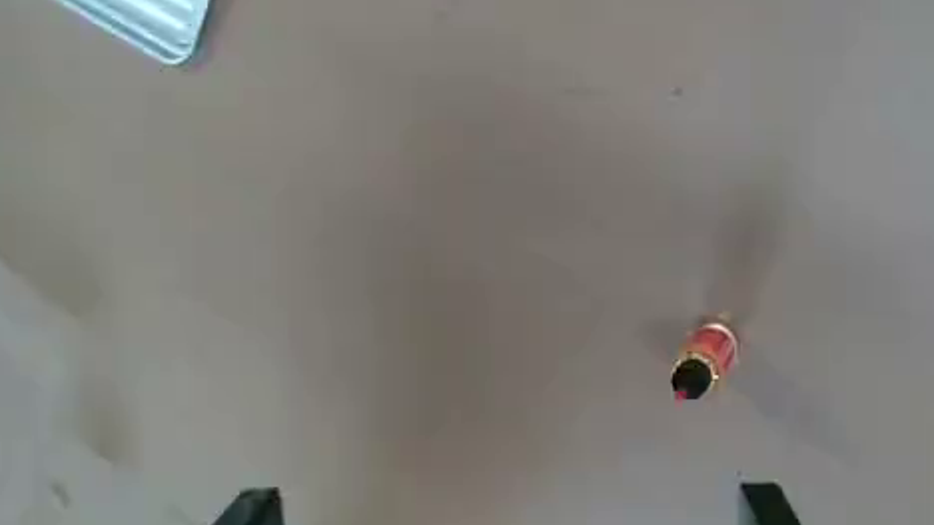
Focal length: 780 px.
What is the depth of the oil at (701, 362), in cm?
49.5
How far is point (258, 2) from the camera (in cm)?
66.6
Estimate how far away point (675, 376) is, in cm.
46.7
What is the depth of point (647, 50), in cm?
55.6
